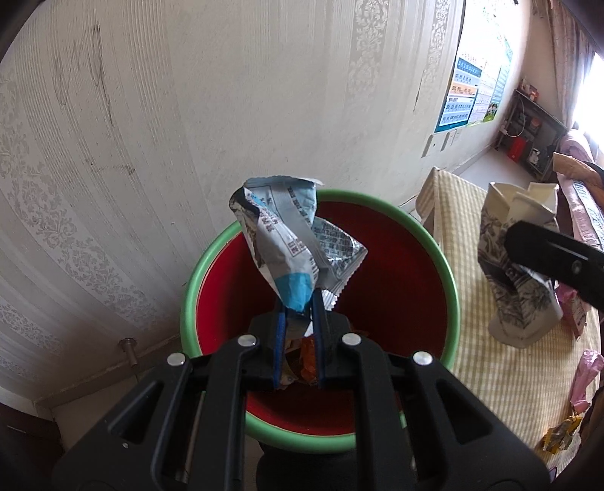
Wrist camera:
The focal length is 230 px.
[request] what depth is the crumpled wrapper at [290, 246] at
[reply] 3.9 inches
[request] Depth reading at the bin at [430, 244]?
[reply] 8.0 inches
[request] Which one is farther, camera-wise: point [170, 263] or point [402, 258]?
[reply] point [170, 263]
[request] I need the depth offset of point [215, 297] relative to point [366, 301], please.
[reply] -3.5 inches
